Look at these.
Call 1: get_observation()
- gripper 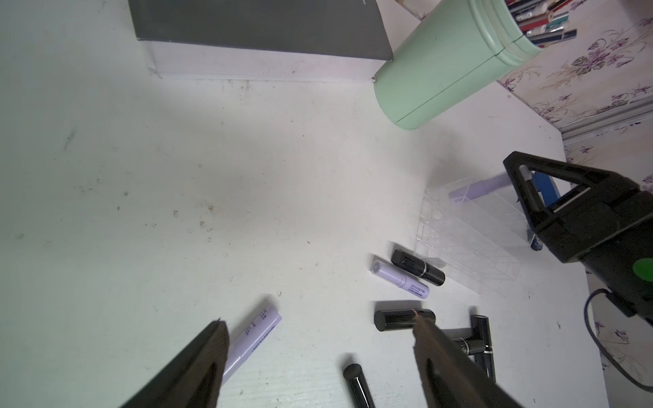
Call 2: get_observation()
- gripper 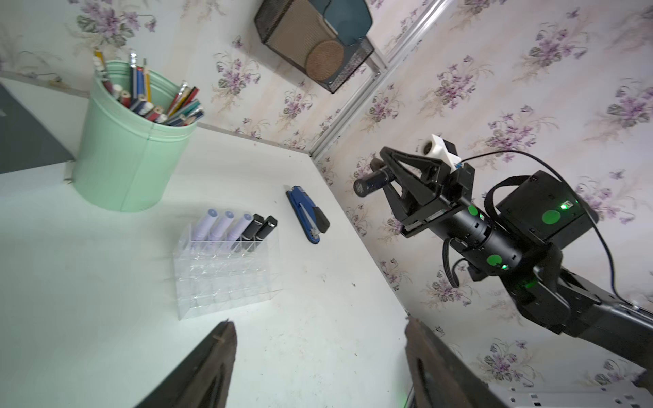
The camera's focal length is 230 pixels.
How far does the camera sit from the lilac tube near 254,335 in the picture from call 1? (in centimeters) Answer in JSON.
{"estimate_cm": 19.1}
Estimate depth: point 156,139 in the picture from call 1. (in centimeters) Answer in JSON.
{"estimate_cm": 19.8}
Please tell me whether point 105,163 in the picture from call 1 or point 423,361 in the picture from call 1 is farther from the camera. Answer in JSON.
{"estimate": "point 105,163 in the picture from call 1"}
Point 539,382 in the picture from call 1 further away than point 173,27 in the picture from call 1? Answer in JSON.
{"estimate": true}
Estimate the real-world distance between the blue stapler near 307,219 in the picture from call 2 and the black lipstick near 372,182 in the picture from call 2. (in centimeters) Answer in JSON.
{"estimate_cm": 33.9}
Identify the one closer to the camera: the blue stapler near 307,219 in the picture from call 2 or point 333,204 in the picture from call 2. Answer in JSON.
{"estimate": "blue stapler near 307,219 in the picture from call 2"}
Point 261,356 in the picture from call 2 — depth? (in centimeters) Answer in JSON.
{"estimate_cm": 33.6}
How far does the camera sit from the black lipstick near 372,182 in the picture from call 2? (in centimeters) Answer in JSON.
{"estimate_cm": 27.7}
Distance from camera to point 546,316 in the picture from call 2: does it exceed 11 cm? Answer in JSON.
{"estimate": true}
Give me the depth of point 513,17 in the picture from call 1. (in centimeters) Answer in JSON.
{"estimate_cm": 19.7}
